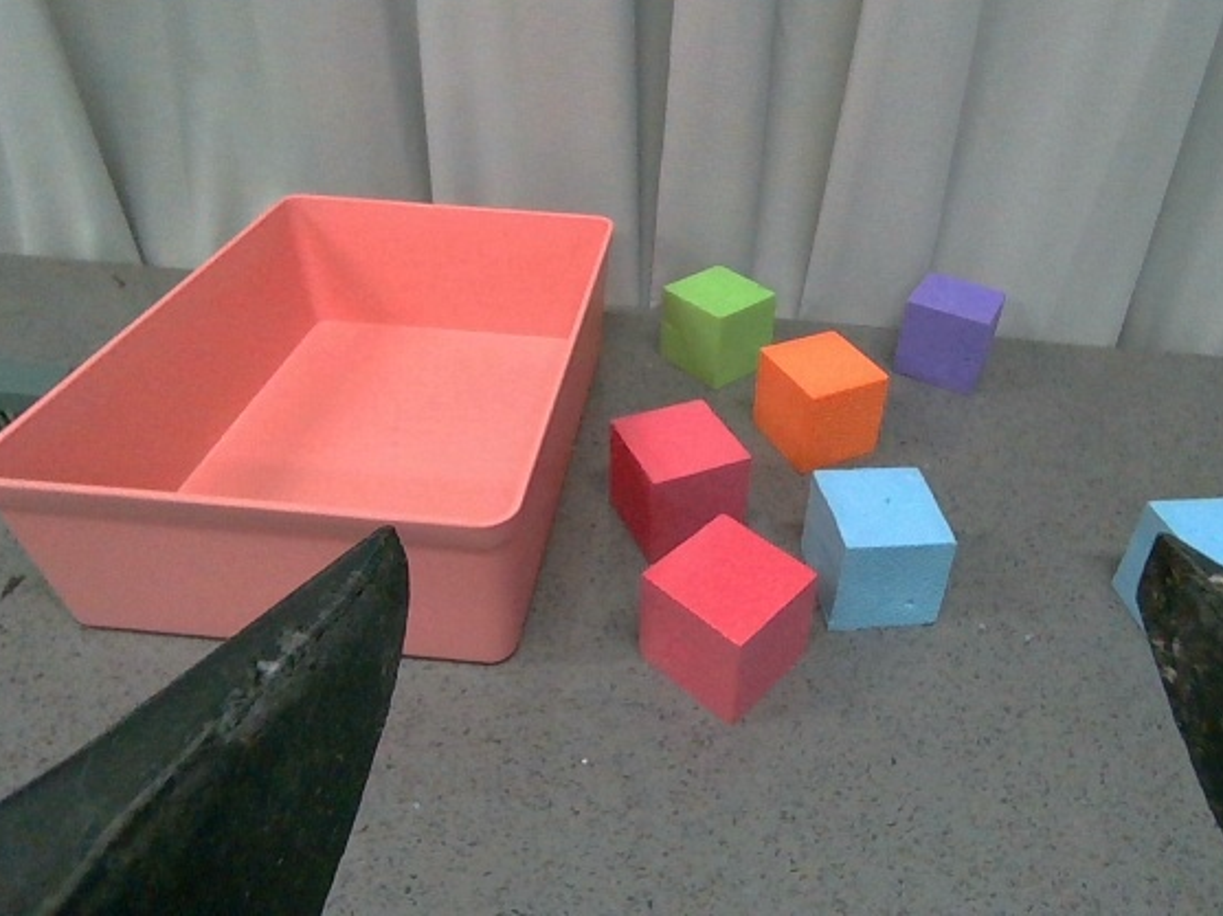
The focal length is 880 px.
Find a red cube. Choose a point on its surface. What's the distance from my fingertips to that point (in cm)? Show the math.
Where the fingertips would meet: pixel (774, 561), depth ≈ 10.2 cm
Red cube: pixel (727, 598), depth ≈ 39.5 cm
Ahead = object depth - fingertip depth = 39.5 - 10.2 = 29.3 cm
Right of the fingertips ≈ 0.9 cm
Down from the fingertips ≈ 7.0 cm
Distance = sqrt(ahead^2 + right^2 + down^2) = sqrt(29.3^2 + 0.9^2 + 7.0^2) = 30.1 cm
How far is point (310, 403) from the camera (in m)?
0.601
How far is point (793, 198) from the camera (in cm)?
69.5
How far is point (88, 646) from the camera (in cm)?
42.5
